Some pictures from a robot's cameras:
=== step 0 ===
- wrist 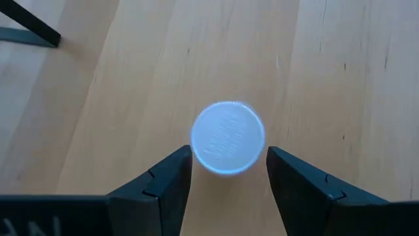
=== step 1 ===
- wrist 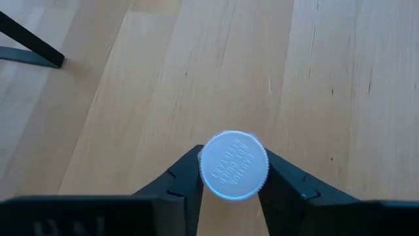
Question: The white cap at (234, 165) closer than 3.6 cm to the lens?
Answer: nope

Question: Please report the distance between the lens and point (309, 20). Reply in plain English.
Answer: Point (309, 20) sits about 16.4 cm away.

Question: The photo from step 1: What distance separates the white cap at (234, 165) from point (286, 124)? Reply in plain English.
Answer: ~7.4 cm

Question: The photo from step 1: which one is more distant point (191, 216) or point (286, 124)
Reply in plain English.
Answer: Point (286, 124), by depth.

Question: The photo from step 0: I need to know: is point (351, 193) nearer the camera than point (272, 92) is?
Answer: yep

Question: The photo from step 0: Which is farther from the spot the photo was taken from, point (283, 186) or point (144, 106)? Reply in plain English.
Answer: Farther: point (144, 106)

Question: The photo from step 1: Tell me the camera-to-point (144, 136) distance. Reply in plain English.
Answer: About 15.4 cm.

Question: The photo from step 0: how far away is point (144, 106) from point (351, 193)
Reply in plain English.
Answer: My estimate is 12.9 cm.

